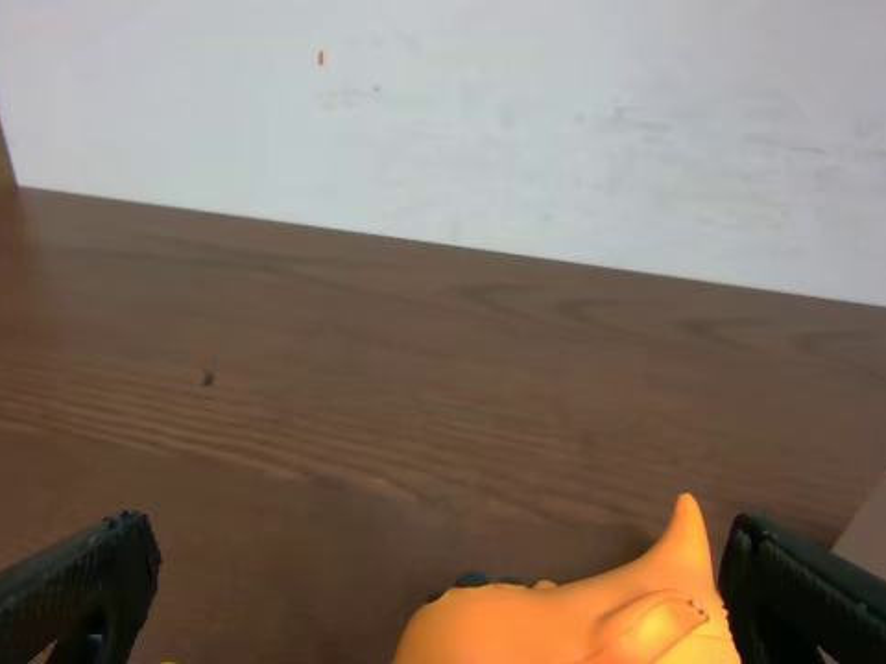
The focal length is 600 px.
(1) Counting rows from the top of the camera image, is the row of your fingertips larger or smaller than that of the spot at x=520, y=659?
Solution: The row number is smaller for the fingertips.
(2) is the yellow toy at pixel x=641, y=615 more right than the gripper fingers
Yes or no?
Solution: yes
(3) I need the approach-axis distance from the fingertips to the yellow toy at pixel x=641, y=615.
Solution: 0.061 m more.
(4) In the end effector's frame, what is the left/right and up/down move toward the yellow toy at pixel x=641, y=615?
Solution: Move the gripper 0.068 m right and 0.093 m down.
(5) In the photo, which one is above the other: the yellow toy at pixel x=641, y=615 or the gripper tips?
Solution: In the photo, the gripper tips are above the yellow toy at pixel x=641, y=615.
